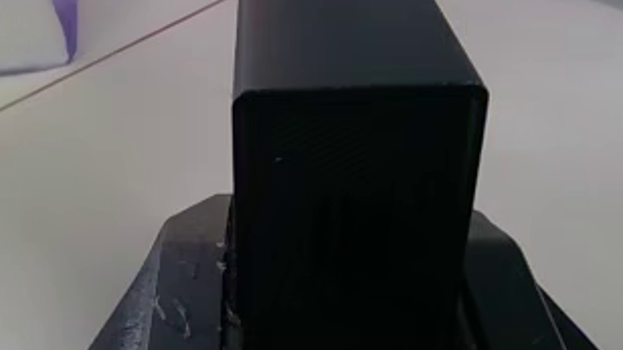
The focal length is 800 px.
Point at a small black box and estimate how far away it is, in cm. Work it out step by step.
Position in the image: (359, 104)
Edges: (232, 240), (463, 248)
Size in pixels = sqrt((463 - 232)**2 + (248 - 240)**2) = 231 px
Actual size ~ 1.9 cm
Depth = focal length * actual size / size in pixels = 800 * 1.9 / 231 = 6.6 cm
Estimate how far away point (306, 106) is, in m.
0.062
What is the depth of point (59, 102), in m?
0.205
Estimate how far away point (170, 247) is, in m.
0.077
